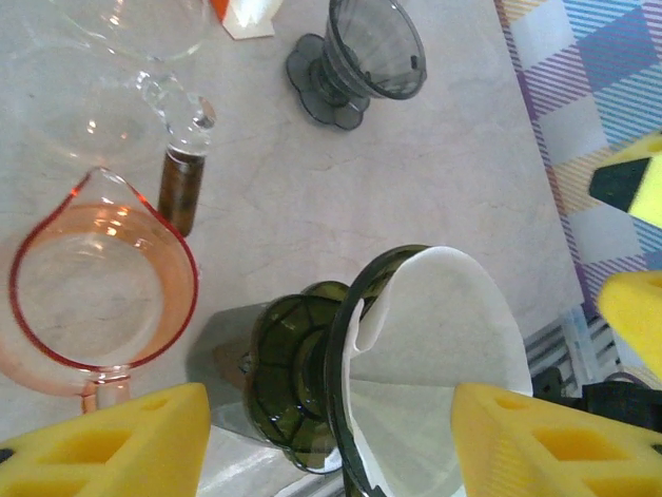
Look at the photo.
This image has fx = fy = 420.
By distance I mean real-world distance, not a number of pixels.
The point at (96,272) lies at a distance from the point at (353,455) of about 20.1 centimeters.
The point at (362,43) lies at a distance from the point at (584,415) of about 37.8 centimeters.
The point at (584,132) lies at a distance from the point at (112,438) of about 78.1 centimeters.
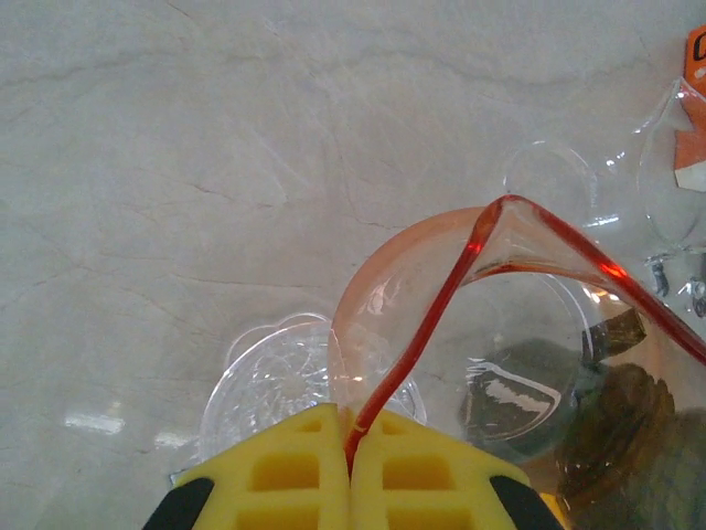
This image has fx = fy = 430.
The point at (435,124) lies at a distance from the point at (169,105) of about 17.1 centimeters.
The point at (268,301) lies at a distance from the point at (473,127) of about 18.8 centimeters.
The point at (406,66) lies at a distance from the point at (31,457) of about 32.5 centimeters.
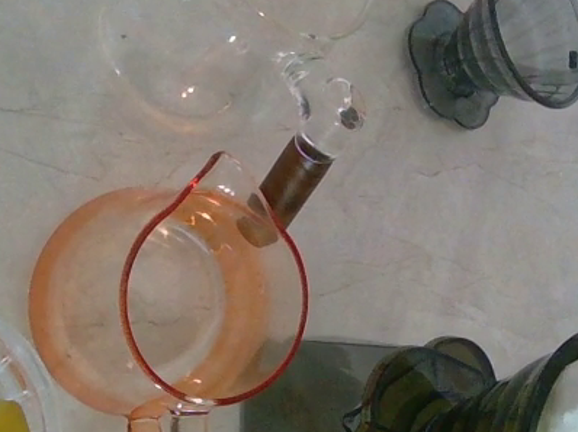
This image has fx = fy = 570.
The point at (346,400) lies at a distance from the point at (548,86) of about 26.8 centimeters.
The point at (42,357) lies at a distance from the point at (176,310) of about 6.3 centimeters.
The point at (66,206) lies at a distance from the point at (205,54) of about 11.3 centimeters.
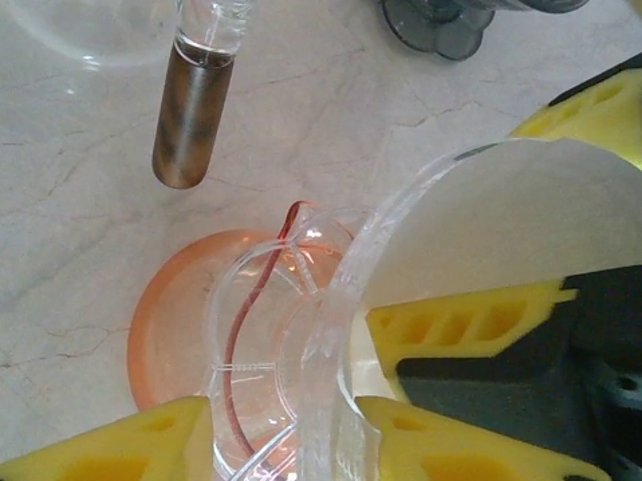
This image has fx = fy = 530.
The point at (129,31) lies at a distance from the point at (314,20) of about 10.1 centimeters.
The point at (286,346) lies at a distance from the point at (451,357) of about 15.1 centimeters.
The point at (408,286) lies at a distance from the point at (133,43) of about 17.4 centimeters.
